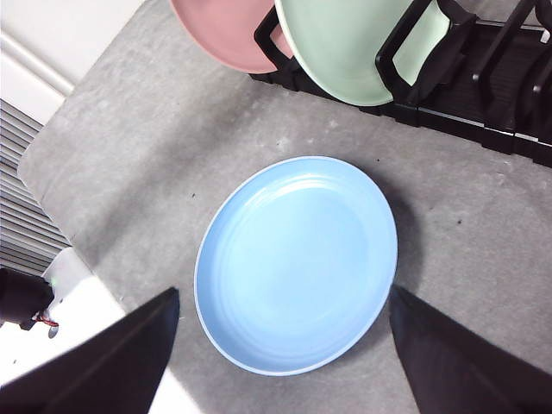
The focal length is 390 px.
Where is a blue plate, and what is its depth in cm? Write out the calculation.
Location: (296, 265)
Edges: (215, 346), (376, 185)
Apparent size = sqrt((376 - 215)**2 + (346 - 185)**2) = 228 px
Real size ~ 19.5 cm
Distance = focal length * real size / apparent size = 390 * 19.5 / 228 = 33.4 cm
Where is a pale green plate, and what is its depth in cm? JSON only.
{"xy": [336, 36], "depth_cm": 33.5}
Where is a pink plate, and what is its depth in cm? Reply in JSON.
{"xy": [222, 26], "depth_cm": 44.3}
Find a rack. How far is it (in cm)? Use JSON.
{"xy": [481, 90], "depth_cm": 28.1}
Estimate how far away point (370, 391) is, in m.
0.286
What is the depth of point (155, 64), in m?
0.667
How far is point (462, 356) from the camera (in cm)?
8.0
